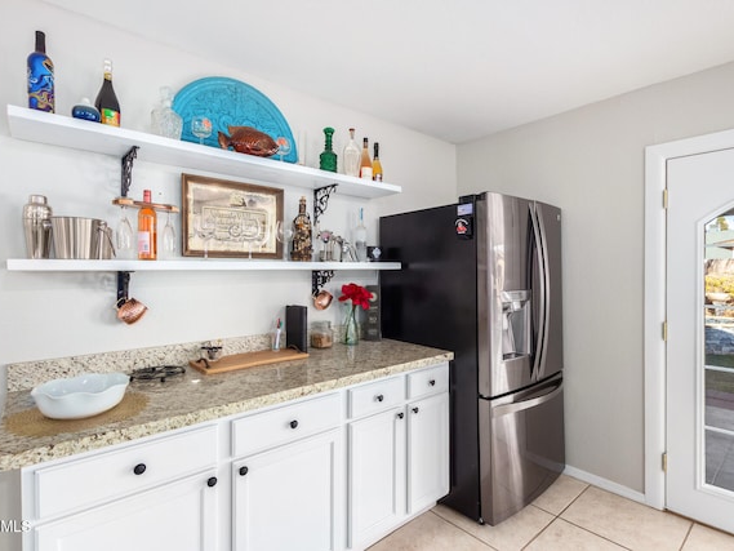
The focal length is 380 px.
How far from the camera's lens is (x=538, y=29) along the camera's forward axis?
172cm

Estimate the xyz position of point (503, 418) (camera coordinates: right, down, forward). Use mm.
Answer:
(732, 770, 2100)

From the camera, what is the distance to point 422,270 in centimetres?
236

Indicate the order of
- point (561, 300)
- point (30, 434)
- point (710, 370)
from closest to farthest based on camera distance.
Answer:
point (30, 434) < point (710, 370) < point (561, 300)

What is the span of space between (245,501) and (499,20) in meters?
2.16

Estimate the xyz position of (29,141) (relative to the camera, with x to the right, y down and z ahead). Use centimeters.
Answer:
(-131, -52, 144)

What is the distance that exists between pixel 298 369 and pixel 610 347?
6.37 ft

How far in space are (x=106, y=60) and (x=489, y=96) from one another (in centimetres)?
200

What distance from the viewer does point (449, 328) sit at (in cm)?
221

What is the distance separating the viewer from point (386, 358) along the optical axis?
2019 millimetres

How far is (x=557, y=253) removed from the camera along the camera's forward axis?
8.49 ft

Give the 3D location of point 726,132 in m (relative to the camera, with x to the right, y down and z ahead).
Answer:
(1.82, -0.73, 2.03)

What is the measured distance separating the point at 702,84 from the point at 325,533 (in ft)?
9.57

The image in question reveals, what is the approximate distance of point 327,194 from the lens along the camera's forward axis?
226 centimetres

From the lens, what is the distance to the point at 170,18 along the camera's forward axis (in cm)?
159

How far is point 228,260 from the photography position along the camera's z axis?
1912 mm

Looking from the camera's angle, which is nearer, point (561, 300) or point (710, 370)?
point (710, 370)

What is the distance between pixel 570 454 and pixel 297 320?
205 cm

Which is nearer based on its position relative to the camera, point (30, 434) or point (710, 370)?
point (30, 434)

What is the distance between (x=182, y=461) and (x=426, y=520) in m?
1.49

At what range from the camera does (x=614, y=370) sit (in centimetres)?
242

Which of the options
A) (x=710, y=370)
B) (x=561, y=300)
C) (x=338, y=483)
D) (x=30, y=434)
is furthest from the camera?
(x=561, y=300)

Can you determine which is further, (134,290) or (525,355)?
(525,355)
